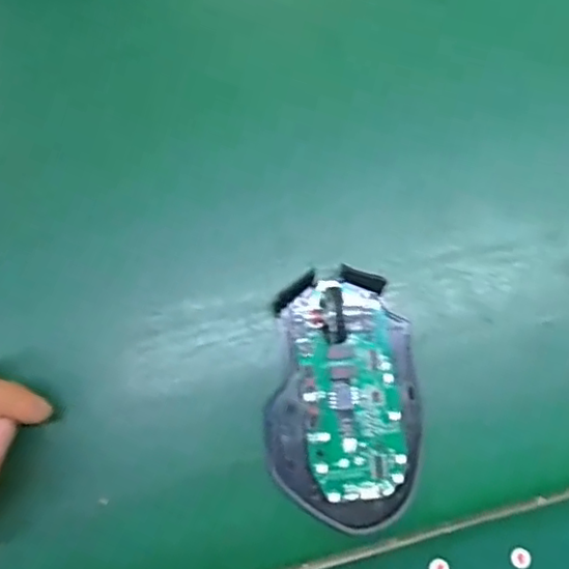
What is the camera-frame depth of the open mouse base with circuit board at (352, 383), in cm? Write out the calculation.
Edge pixels: (347, 265), (345, 533)
True size across the line of sight ≈ 12.9 cm
Size in the image = √((347 − 345)² + (533 − 265)²) = 268 px
Focal length ≈ 630 px
Depth = focal length × true size ÷ size in the image = 630 × 12.9 ÷ 268 = 30.3 cm
